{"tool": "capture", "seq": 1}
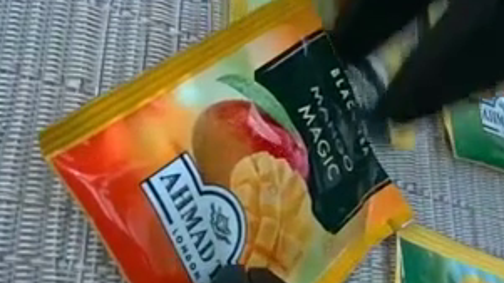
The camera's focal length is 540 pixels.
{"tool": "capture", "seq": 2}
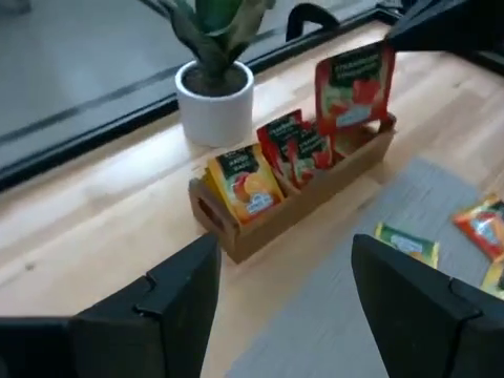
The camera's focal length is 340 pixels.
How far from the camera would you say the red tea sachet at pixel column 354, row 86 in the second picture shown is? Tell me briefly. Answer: Close to 250mm.
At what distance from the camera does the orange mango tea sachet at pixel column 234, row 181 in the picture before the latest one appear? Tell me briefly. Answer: About 111mm.
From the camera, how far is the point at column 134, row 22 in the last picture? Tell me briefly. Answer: Estimated at 2542mm.
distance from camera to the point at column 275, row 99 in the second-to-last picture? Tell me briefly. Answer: 123mm.
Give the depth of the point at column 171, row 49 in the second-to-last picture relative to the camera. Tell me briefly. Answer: 119mm, roughly.
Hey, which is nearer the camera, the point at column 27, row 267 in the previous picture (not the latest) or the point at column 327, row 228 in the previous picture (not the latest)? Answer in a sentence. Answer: The nearer one is the point at column 27, row 267 in the previous picture (not the latest).
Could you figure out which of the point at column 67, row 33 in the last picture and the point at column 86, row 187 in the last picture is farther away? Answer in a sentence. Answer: That's the point at column 67, row 33 in the last picture.
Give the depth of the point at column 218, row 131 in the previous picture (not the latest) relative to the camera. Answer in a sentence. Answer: The camera is 112mm from the point at column 218, row 131 in the previous picture (not the latest).
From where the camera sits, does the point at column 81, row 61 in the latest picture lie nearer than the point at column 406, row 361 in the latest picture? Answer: no
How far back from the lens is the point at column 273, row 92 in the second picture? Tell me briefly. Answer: It's roughly 524mm from the lens.
